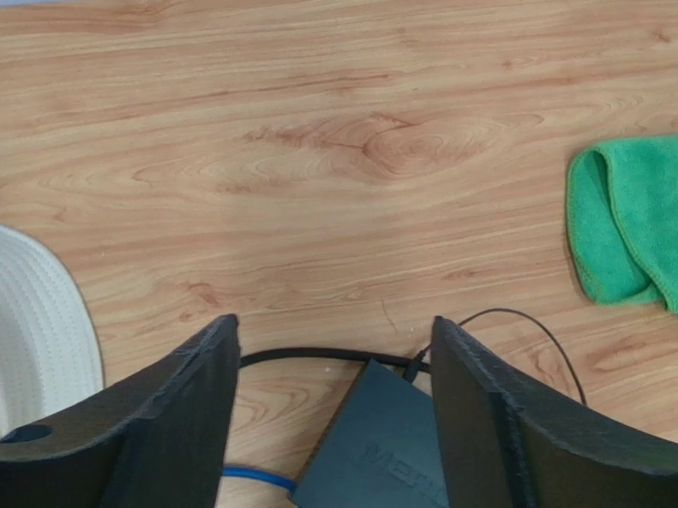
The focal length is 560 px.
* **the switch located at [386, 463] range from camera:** 34.1cm
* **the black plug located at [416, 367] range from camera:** 37.9cm
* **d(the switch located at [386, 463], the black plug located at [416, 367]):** 6.8cm
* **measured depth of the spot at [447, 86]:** 44.6cm
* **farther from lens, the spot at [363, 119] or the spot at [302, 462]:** the spot at [363, 119]
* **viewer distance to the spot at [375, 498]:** 33.4cm
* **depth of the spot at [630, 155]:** 43.4cm
